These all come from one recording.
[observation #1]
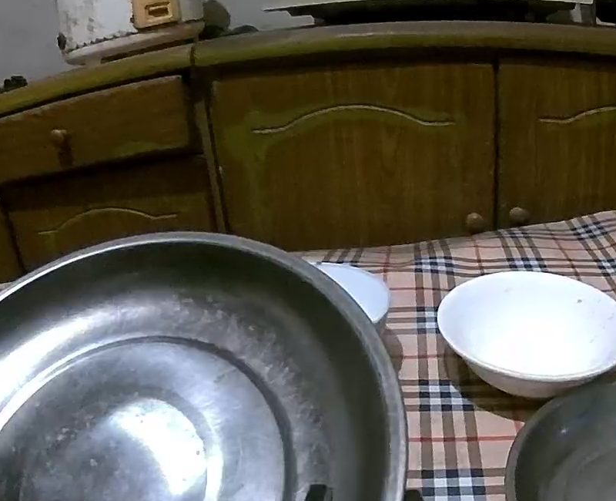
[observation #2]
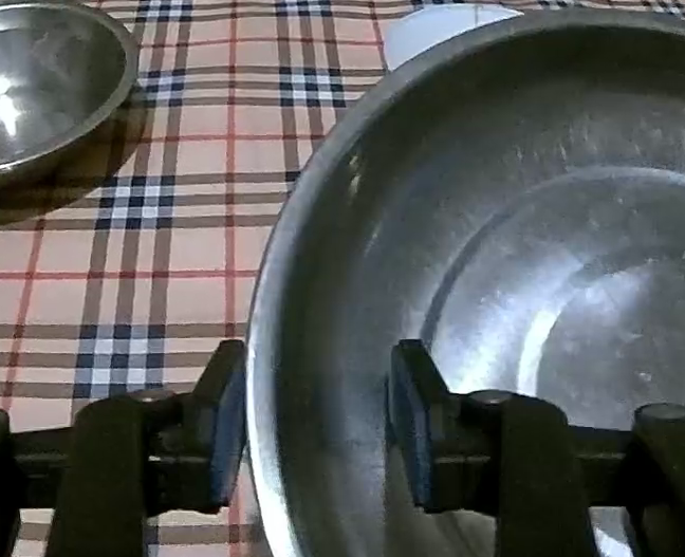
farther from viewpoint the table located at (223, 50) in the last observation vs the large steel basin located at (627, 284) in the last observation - the table
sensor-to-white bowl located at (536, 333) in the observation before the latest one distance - 45.5cm
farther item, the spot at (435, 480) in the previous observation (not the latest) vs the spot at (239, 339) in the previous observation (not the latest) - the spot at (435, 480) in the previous observation (not the latest)
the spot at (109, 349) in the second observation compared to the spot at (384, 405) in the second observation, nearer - the spot at (384, 405) in the second observation
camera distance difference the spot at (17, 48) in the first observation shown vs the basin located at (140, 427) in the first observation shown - 108.7cm
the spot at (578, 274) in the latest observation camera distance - 20.7cm
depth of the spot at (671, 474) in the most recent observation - 8.5cm
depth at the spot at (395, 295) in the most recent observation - 18.9cm
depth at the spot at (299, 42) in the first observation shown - 71.0cm
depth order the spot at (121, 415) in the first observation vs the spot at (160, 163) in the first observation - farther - the spot at (160, 163) in the first observation
